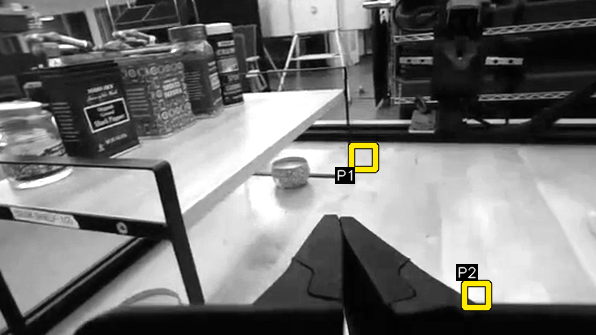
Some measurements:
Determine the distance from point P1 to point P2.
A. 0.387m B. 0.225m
A. 0.387m
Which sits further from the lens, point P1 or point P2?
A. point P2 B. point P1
B. point P1
